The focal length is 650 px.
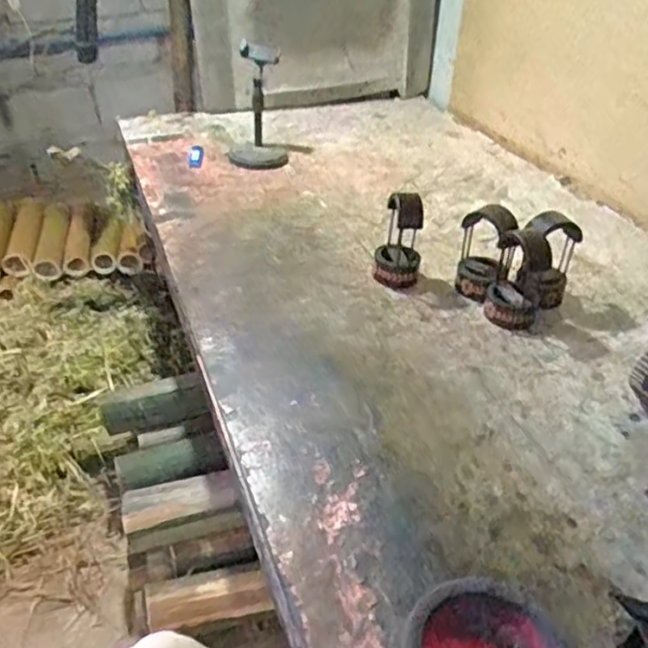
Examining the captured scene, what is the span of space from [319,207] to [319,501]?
0.59 meters

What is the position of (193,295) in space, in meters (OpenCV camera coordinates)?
(-0.175, -0.038, 0.875)

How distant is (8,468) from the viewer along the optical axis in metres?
1.22

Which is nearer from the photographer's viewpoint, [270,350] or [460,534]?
[460,534]

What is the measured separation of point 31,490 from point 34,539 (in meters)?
0.09

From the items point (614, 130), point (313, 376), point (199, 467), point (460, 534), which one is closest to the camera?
point (460, 534)

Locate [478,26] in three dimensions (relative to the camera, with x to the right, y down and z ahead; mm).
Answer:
(338, -651, 1428)

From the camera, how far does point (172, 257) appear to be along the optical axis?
0.94 meters

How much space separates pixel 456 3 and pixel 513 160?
0.48 metres

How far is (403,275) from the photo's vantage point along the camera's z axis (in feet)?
2.92

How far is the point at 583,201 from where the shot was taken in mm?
1128

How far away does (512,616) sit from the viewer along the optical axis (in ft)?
1.38

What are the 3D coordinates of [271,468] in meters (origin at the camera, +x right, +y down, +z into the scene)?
(-0.050, 0.139, 0.628)

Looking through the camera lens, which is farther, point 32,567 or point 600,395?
point 32,567

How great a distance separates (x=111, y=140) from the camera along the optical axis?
2352 millimetres

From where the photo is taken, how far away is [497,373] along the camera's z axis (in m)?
0.74

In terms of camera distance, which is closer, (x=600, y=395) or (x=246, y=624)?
(x=600, y=395)

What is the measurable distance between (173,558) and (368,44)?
3.929 feet

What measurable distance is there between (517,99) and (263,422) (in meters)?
1.02

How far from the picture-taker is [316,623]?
0.50m

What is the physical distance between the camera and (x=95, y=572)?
1.14m

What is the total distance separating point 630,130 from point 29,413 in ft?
3.96

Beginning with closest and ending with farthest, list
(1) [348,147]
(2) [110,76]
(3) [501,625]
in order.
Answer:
1. (3) [501,625]
2. (1) [348,147]
3. (2) [110,76]
